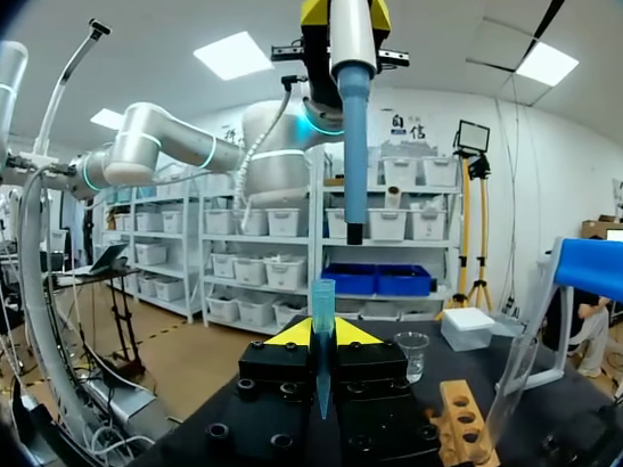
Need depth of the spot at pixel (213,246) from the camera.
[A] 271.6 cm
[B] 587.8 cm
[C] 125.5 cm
A
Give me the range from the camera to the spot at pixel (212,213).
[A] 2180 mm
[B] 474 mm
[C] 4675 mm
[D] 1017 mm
A
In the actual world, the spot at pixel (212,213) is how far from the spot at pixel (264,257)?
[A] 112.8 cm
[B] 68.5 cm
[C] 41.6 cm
B
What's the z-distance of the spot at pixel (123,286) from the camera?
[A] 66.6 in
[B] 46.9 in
B
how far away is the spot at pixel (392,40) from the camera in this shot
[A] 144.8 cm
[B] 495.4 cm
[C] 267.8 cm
A
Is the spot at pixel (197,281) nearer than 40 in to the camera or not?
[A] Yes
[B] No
B
